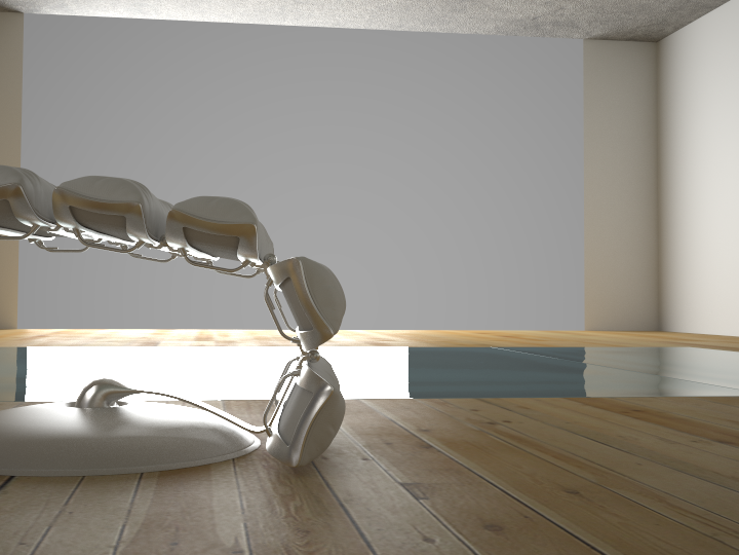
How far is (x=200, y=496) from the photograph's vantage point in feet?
3.63

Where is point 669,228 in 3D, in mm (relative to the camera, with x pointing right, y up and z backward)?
(2469, 403, -7607)

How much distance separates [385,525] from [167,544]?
234mm

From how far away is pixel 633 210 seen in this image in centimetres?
776

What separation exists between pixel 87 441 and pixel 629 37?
725 cm

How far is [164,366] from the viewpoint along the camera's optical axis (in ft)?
10.5

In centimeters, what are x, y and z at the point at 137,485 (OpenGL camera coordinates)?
(-30, -27, -117)

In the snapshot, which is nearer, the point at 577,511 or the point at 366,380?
the point at 577,511

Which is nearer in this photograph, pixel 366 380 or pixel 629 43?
pixel 366 380

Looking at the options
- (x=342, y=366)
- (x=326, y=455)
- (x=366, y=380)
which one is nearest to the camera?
(x=326, y=455)

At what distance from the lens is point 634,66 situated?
307 inches

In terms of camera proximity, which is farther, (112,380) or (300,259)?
(112,380)

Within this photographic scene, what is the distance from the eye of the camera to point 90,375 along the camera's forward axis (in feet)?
9.19

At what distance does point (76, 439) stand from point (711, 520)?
0.84 meters

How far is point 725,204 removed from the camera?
22.3 feet

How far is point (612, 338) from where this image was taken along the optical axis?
6.05m

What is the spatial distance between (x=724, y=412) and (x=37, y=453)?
147cm

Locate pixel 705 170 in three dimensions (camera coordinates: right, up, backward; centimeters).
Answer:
(257, 82, -707)

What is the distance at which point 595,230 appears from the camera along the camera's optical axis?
7700mm

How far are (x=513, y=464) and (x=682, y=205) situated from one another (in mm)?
6526

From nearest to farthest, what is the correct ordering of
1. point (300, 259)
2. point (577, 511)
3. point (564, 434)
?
point (577, 511) → point (300, 259) → point (564, 434)

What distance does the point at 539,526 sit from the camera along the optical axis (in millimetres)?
990

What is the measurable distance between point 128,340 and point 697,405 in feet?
12.0
